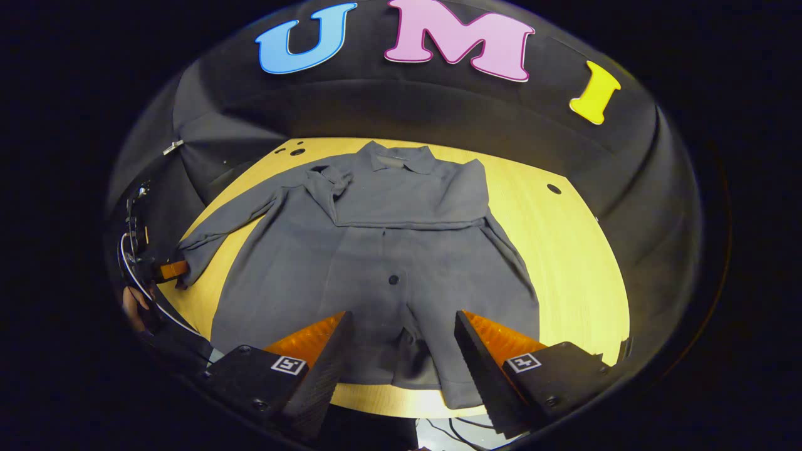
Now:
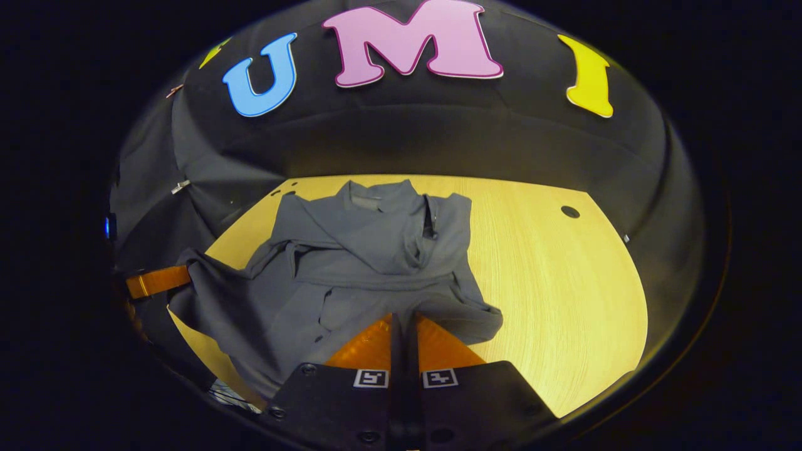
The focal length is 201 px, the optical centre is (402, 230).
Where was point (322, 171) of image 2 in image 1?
[330, 133]
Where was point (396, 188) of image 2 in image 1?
[417, 151]
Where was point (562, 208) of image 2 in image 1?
[548, 185]
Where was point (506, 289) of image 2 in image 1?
[519, 234]
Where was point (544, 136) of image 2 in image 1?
[542, 129]
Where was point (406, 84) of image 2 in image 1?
[448, 70]
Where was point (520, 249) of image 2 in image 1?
[522, 209]
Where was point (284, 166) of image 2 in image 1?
[289, 127]
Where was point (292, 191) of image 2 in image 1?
[300, 149]
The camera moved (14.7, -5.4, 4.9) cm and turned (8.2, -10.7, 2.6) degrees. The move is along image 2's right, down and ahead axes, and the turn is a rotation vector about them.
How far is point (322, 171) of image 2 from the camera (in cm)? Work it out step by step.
Match in image 1: (330, 133)
Lens distortion: too large to triangulate
Depth ~ 63.0 cm
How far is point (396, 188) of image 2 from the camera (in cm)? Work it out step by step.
Match in image 1: (417, 151)
Lens distortion: too large to triangulate
Depth ~ 50.6 cm
